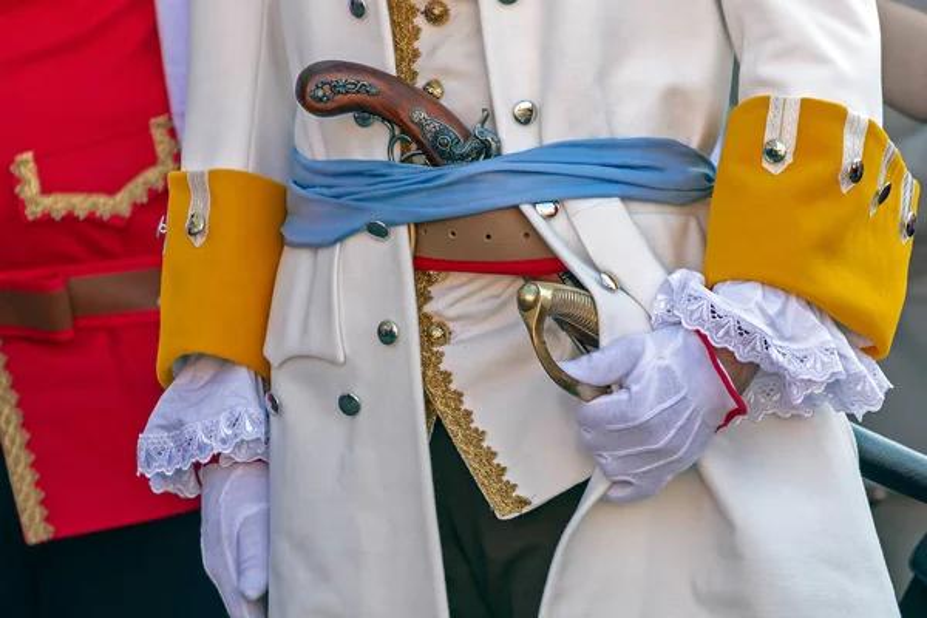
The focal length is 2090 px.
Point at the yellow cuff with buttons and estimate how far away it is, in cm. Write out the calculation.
Position in the image: (814, 210)
Edges: (740, 105), (895, 328)
Apparent size = sqrt((895 - 740)^2 + (328 - 105)^2) = 272 px
Physical size ≈ 21.0 cm
Distance = focal length * physical size / apparent size = 2090 * 21.0 / 272 = 161.4 cm
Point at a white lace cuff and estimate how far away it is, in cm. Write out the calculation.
Position in the image: (776, 345)
Edges: (665, 283), (881, 404)
Apparent size = sqrt((881 - 665)^2 + (404 - 283)^2) = 248 px
Physical size ≈ 19.0 cm
Distance = focal length * physical size / apparent size = 2090 * 19.0 / 248 = 160.1 cm
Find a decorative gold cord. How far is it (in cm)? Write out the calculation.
Position in the image: (456, 408)
Edges: (416, 272), (502, 516)
Apparent size = sqrt((502 - 416)^2 + (516 - 272)^2) = 259 px
Physical size ≈ 21.5 cm
Distance = focal length * physical size / apparent size = 2090 * 21.5 / 259 = 173.5 cm
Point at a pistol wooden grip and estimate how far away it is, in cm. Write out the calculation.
Position in the image: (371, 98)
Edges: (300, 74), (470, 132)
Apparent size = sqrt((470 - 300)^2 + (132 - 74)^2) = 180 px
Physical size ≈ 14.9 cm
Distance = focal length * physical size / apparent size = 2090 * 14.9 / 180 = 173.0 cm
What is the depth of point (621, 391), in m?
1.594
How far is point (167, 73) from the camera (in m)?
2.174
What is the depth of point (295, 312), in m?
1.829
